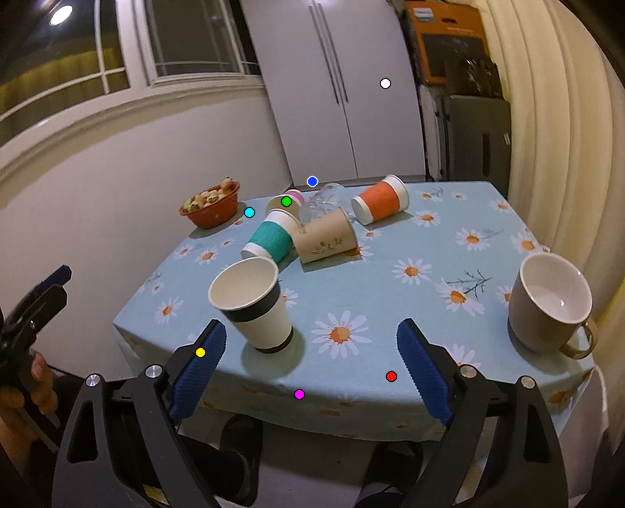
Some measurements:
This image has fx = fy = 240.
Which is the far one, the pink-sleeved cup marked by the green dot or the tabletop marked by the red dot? Probably the pink-sleeved cup.
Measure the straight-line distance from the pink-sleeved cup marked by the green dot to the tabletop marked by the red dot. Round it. About 0.35 m, straight-line.
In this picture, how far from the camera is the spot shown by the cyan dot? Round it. 0.62 m from the camera.
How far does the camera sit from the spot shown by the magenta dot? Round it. Depth: 0.22 m.
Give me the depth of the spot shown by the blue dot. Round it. 1.78 m, roughly.
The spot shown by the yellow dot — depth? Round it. Maybe 0.09 m.
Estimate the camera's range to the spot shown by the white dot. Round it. I'd estimate 1.18 m.
